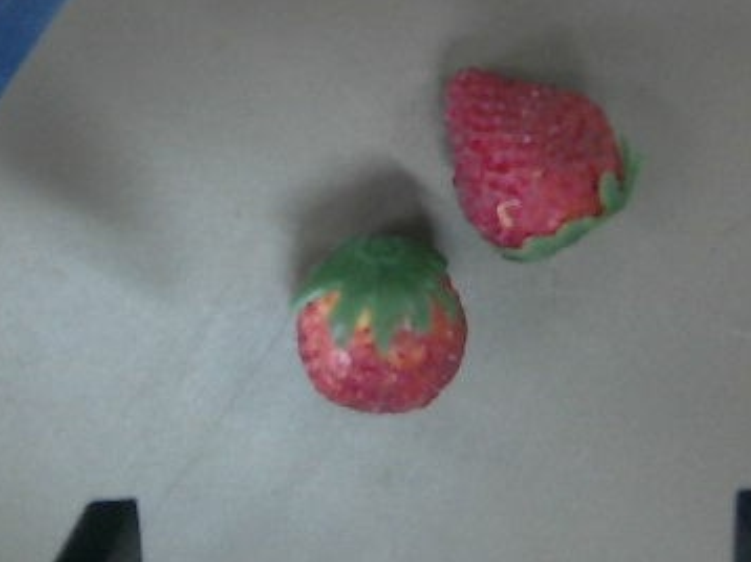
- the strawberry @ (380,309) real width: 2.9 cm
